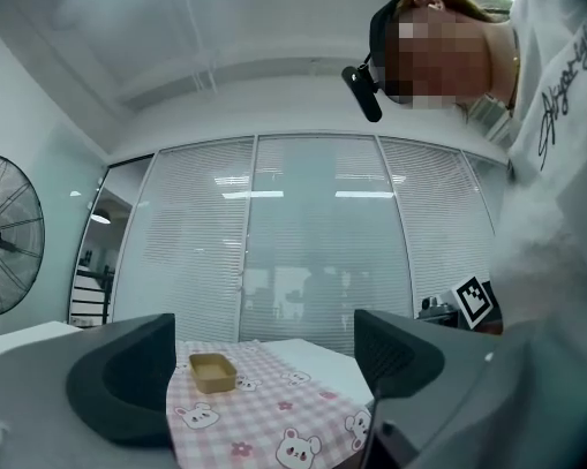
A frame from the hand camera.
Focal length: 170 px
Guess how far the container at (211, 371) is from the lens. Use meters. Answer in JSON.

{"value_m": 0.420}

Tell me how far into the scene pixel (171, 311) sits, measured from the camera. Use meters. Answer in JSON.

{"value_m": 0.957}

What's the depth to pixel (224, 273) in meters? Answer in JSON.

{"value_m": 1.048}

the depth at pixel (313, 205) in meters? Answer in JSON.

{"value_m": 1.201}

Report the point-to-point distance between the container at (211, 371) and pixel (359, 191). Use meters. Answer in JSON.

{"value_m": 1.324}

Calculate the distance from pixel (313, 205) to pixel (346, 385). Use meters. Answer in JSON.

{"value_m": 1.015}

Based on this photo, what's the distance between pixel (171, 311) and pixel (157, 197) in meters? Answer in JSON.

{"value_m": 0.985}

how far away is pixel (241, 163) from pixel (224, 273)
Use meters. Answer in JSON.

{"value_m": 0.904}

